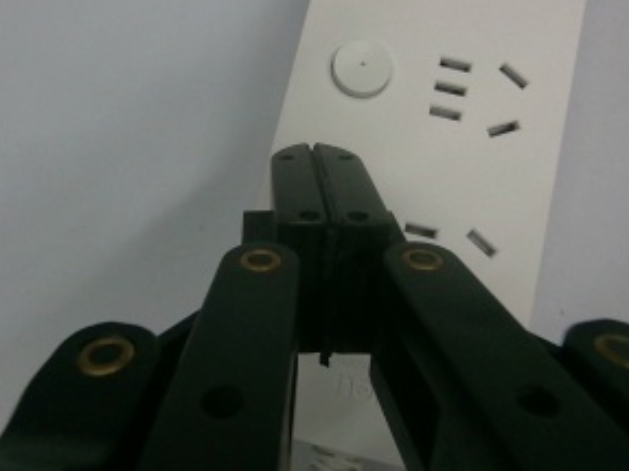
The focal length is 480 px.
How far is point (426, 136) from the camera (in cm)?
11.4
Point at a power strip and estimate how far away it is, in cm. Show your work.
Pixel: (430, 82)
Endpoints: (288, 87), (560, 135)
Span in pixels = √((560 - 288)² + (135 - 87)²) = 276 px
Real span ≈ 6.6 cm
Distance from the camera = focal length × real span / span in pixels = 480 × 6.6 / 276 = 11.5 cm
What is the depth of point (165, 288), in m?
0.140
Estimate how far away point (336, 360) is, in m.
0.095
